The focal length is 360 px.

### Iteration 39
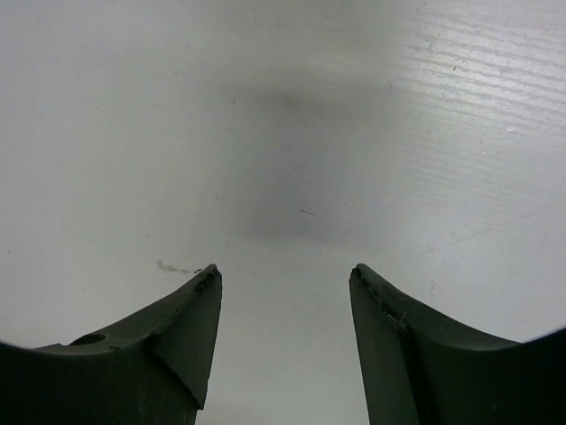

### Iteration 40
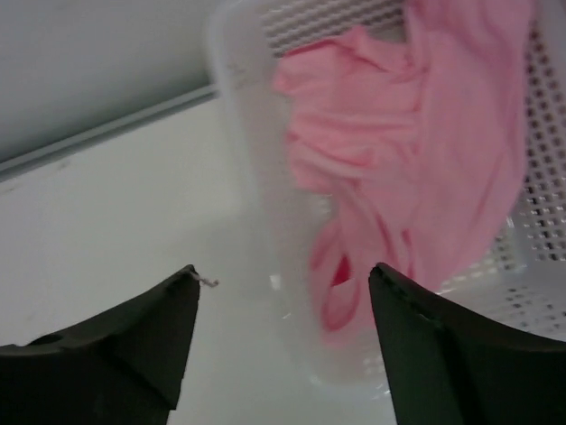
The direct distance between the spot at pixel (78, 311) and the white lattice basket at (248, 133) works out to 31.5 cm.
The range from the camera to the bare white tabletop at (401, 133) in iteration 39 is 19.7 cm.
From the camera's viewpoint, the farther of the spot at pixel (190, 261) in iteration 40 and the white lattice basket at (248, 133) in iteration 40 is the spot at pixel (190, 261) in iteration 40.
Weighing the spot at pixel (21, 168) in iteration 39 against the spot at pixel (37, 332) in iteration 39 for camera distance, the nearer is the spot at pixel (21, 168) in iteration 39.
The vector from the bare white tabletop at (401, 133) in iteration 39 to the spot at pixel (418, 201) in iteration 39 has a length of 4.3 cm.
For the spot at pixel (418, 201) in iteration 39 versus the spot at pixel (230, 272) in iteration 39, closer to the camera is the spot at pixel (418, 201) in iteration 39.
